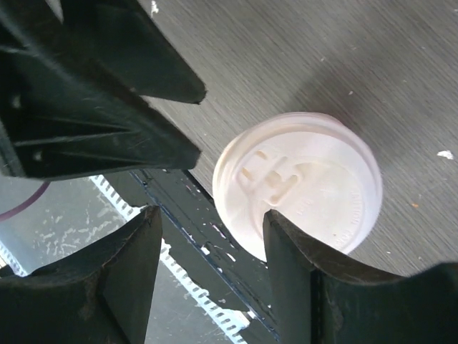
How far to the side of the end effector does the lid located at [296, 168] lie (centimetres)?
4.3 cm right
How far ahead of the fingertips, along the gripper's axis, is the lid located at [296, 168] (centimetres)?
2.3 cm
